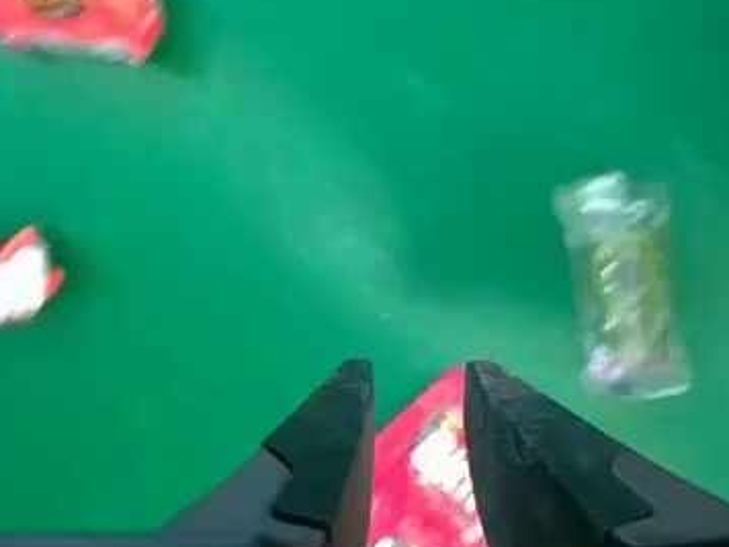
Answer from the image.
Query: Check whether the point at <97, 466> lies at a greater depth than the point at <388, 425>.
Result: yes
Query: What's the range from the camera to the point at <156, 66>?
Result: 10.1 in
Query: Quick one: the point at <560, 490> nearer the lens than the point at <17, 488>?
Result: yes
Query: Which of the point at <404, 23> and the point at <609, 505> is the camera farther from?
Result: the point at <404, 23>
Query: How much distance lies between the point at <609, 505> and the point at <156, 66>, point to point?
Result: 9.5 in
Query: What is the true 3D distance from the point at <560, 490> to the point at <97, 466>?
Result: 10.4 in
